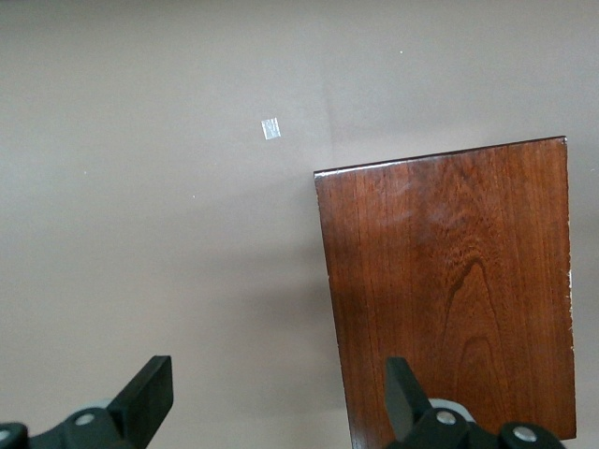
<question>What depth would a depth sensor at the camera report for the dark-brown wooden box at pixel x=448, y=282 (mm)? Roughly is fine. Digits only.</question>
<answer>385</answer>
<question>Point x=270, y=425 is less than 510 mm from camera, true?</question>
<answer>No.</answer>
